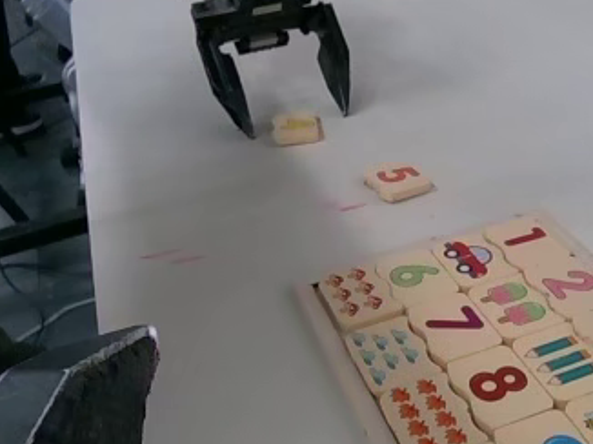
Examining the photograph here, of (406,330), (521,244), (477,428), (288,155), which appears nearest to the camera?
(477,428)

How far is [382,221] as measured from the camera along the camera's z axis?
0.359 metres

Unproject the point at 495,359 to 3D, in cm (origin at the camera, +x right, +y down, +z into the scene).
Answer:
(7.5, 5.2, 26.1)

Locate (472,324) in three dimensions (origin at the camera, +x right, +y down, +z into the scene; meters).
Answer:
(0.070, 0.042, 0.280)

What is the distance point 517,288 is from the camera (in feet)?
0.964

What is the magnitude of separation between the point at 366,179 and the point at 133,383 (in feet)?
1.008

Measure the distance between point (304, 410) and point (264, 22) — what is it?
28.6 cm

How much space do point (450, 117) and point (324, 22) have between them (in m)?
0.103

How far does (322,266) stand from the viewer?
0.334 meters

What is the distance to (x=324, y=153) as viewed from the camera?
1.399 feet

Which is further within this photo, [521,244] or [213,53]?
[213,53]

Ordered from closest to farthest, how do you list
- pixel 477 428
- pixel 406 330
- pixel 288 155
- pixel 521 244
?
1. pixel 477 428
2. pixel 406 330
3. pixel 521 244
4. pixel 288 155

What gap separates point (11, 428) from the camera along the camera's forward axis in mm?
65

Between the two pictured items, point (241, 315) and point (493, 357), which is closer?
point (493, 357)

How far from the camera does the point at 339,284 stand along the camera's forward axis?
0.316 metres

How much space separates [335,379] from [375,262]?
2.86 inches

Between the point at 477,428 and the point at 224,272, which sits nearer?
the point at 477,428

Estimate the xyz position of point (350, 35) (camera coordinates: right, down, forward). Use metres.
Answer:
(0.043, -0.146, 0.581)

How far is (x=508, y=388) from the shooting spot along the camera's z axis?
0.249 metres

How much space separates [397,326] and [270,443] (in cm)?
7.2

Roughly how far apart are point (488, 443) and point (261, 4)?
12.69 inches

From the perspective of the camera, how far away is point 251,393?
0.891ft

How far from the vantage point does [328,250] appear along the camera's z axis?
34.5 centimetres
